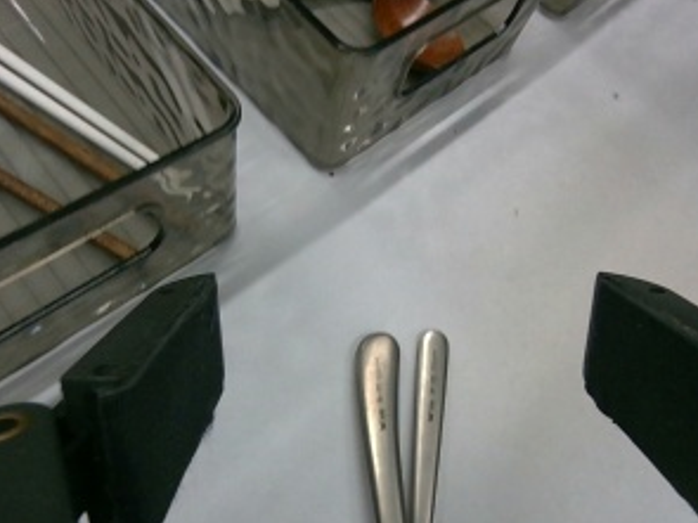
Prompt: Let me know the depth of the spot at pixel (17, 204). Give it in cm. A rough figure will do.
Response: Looks like 21 centimetres.

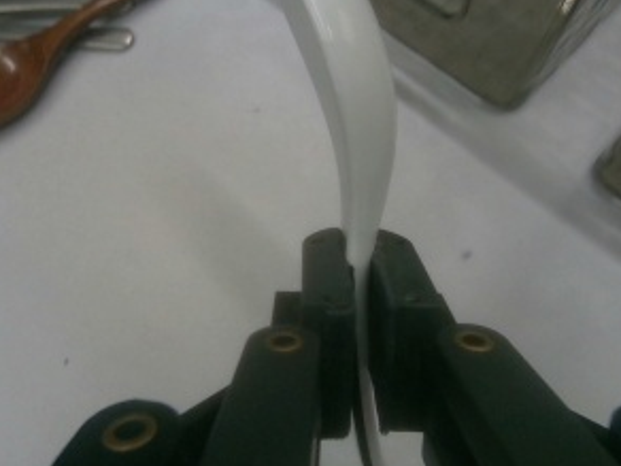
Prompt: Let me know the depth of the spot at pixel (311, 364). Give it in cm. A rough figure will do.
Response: Looks like 6 centimetres.

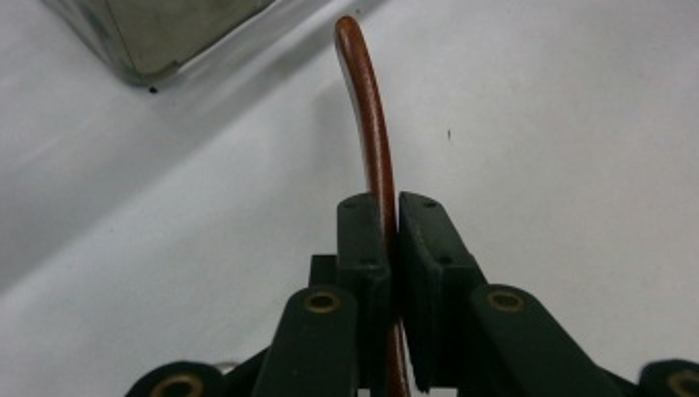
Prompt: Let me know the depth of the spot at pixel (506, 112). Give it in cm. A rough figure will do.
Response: Looks like 16 centimetres.

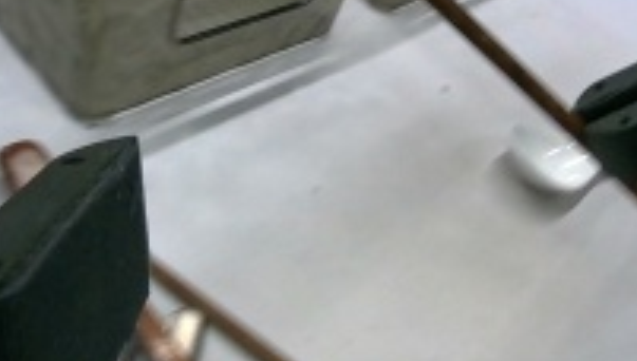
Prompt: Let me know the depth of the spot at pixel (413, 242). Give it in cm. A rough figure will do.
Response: Looks like 29 centimetres.

